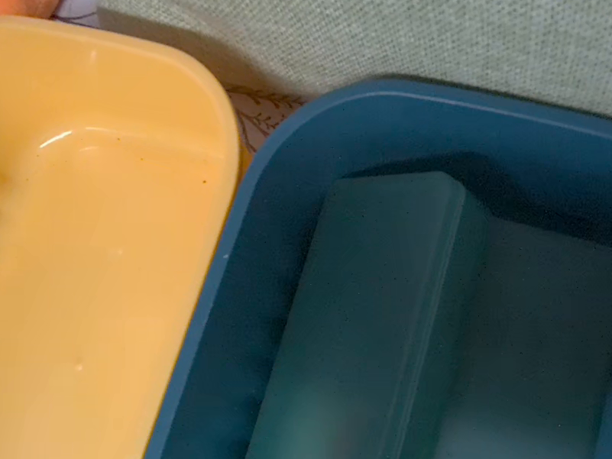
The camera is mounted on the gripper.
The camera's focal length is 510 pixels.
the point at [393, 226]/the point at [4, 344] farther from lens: the point at [4, 344]
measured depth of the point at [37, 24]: 246mm
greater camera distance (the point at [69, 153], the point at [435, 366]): the point at [69, 153]
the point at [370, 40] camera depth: 172mm
